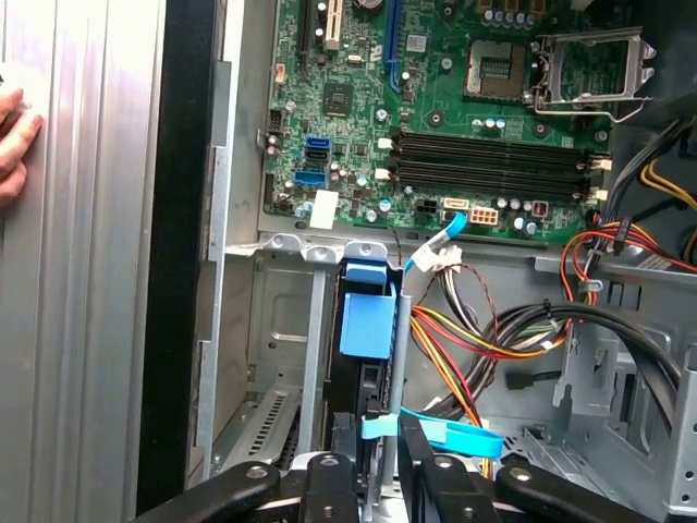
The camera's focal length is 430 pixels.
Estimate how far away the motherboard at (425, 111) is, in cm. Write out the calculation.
Physical size ≈ 24.3 cm
Edges: (270, 101), (611, 124)
Apparent size = √((611 - 270)² + (124 - 101)²) = 342 px
Depth = focal length × physical size / apparent size = 430 × 24.3 / 342 = 30.6 cm
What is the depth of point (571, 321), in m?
0.27
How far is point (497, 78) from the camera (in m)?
0.30
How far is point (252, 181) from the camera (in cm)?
29.2
